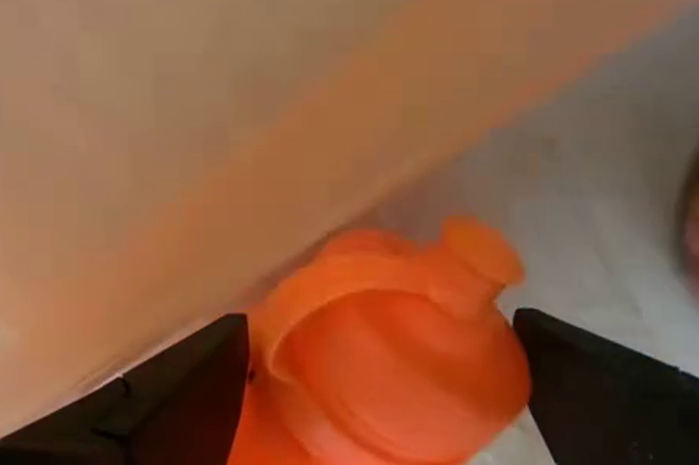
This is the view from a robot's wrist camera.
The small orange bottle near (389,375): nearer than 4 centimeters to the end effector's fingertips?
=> Yes.
